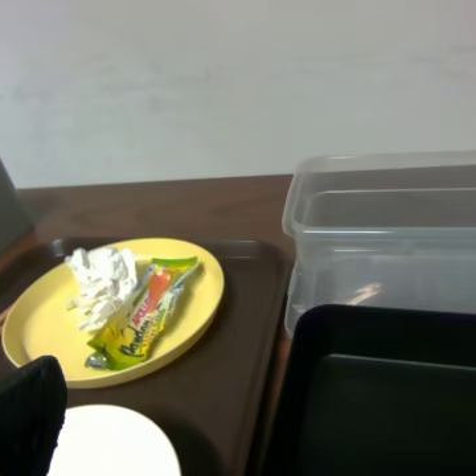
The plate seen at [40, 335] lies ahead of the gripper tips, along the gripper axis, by twenty-two centimetres.
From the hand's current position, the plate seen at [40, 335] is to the left.
